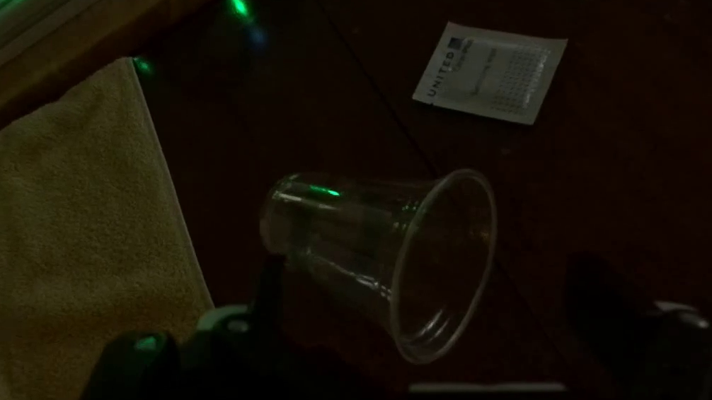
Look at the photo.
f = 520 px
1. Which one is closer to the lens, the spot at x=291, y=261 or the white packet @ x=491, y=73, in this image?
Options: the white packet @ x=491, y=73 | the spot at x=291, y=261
the spot at x=291, y=261
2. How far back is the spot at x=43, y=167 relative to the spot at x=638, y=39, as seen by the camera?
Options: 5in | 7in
5in
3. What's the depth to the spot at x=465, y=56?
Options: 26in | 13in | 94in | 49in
13in
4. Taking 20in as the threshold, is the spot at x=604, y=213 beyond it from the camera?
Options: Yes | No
No
